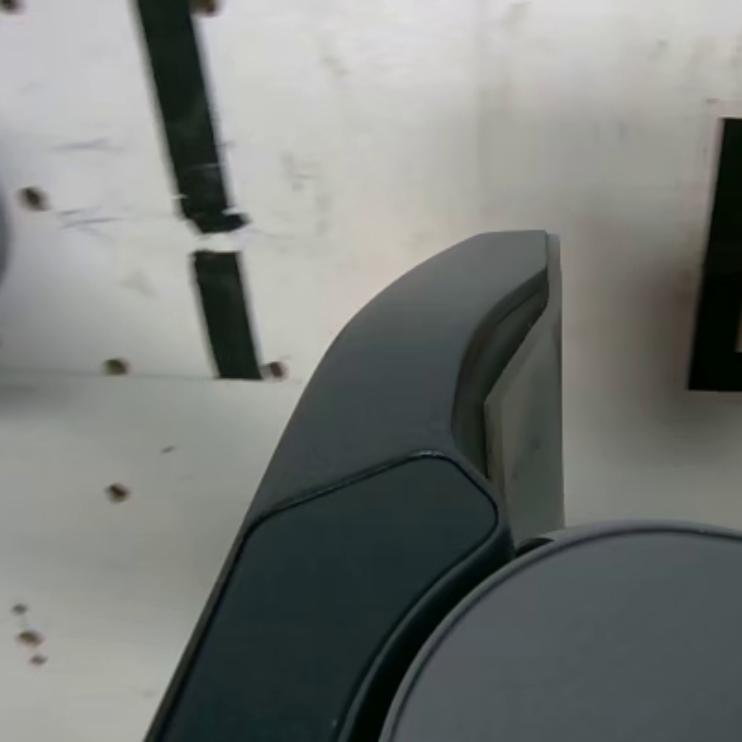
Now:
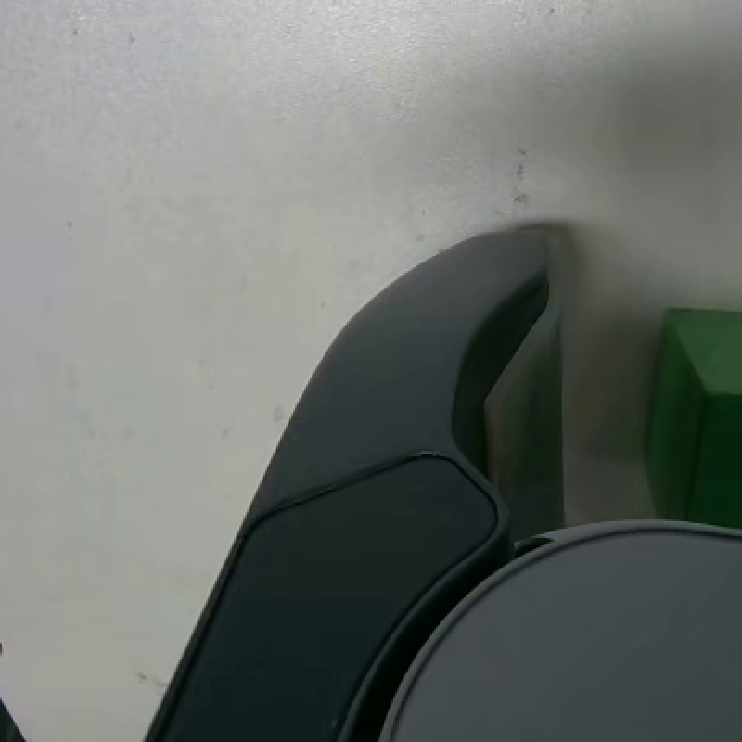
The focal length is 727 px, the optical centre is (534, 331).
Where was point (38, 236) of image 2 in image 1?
out of view
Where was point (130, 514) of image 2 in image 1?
out of view
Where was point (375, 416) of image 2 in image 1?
on the gripper
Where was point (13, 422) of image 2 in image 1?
out of view
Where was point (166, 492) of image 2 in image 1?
out of view
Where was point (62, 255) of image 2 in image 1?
out of view
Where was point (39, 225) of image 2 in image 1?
out of view
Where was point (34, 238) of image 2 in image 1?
out of view
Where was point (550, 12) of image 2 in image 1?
out of view
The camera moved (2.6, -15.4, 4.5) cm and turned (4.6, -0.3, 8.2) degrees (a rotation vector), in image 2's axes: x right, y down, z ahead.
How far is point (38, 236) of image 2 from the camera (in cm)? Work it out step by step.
Match in image 1: out of view, so can't triangulate
Depth by eye ≈ 14.9 cm
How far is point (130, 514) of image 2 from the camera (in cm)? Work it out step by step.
Match in image 1: out of view, so can't triangulate
Depth by eye ≈ 17.6 cm
